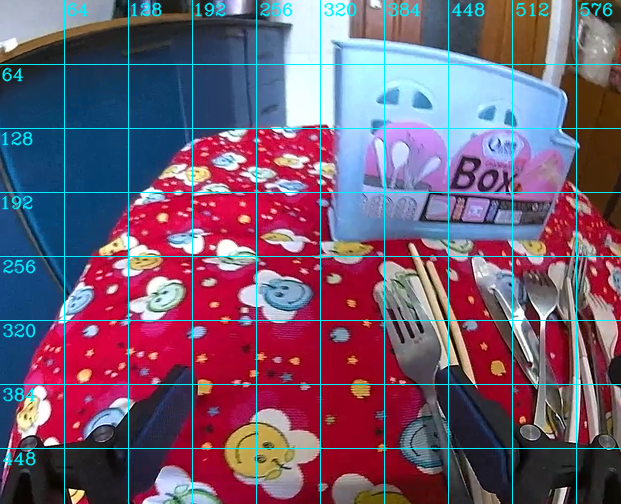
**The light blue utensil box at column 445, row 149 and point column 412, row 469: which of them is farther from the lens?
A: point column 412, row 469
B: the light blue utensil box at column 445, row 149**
B: the light blue utensil box at column 445, row 149

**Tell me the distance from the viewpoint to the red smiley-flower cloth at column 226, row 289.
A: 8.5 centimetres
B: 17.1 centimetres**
B: 17.1 centimetres

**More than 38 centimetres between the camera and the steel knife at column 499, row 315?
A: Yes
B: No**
B: No

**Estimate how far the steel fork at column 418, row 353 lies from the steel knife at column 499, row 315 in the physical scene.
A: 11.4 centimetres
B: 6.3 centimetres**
B: 6.3 centimetres

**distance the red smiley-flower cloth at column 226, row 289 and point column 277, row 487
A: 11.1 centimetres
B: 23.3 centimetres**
A: 11.1 centimetres

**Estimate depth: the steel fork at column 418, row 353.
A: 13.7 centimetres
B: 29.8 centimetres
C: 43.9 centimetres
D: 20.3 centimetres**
A: 13.7 centimetres

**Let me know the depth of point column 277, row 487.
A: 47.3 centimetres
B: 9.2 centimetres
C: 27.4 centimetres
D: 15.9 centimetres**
B: 9.2 centimetres

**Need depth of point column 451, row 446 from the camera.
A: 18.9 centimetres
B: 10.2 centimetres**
B: 10.2 centimetres

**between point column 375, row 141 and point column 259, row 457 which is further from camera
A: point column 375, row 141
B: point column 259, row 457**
A: point column 375, row 141

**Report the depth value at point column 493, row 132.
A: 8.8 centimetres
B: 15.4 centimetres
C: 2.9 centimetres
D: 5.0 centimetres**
B: 15.4 centimetres

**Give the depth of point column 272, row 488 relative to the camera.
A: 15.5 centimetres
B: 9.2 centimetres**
B: 9.2 centimetres

